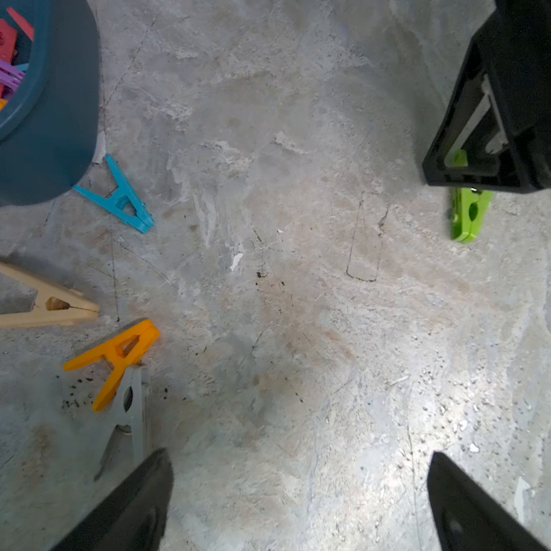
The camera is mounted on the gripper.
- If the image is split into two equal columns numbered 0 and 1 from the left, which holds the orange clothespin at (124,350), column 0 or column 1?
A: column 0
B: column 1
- A
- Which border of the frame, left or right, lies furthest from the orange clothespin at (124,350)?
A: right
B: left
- A
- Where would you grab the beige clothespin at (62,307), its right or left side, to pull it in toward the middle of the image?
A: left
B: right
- B
